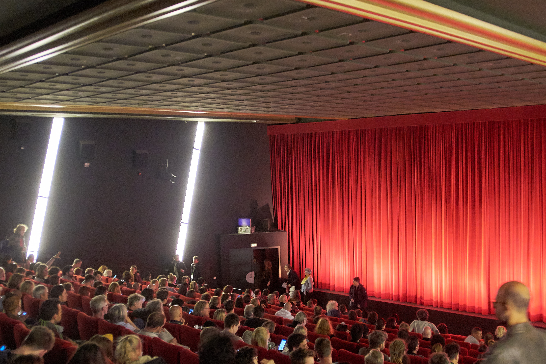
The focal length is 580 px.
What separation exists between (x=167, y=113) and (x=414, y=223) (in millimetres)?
6816

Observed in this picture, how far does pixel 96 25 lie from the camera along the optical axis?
5.50 m

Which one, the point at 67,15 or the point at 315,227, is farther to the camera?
the point at 315,227

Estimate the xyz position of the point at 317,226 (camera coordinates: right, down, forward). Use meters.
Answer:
(1.29, 1.30, 16.93)

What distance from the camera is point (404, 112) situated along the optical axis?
1369 cm

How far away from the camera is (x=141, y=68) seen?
7.74m

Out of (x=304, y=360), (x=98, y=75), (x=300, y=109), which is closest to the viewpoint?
(x=304, y=360)

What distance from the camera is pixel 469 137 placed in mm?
13624

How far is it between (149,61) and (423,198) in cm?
927

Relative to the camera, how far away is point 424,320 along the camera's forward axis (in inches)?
397

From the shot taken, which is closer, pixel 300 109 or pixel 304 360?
pixel 304 360

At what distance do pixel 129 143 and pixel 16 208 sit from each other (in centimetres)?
317

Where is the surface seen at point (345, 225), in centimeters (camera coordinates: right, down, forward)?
(204, 121, 1624)

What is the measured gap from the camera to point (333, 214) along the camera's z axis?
16.5m

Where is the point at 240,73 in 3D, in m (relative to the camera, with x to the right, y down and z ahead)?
(-0.45, -1.52, 8.14)

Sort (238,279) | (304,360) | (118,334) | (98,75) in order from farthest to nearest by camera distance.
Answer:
(238,279) > (98,75) > (118,334) > (304,360)

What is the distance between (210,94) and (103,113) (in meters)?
4.40

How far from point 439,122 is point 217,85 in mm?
6304

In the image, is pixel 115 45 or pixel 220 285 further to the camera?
pixel 220 285

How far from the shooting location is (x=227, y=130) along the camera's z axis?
1700 centimetres

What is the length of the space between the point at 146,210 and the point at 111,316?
9606mm

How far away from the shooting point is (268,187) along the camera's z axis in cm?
1788

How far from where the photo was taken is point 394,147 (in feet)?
49.4
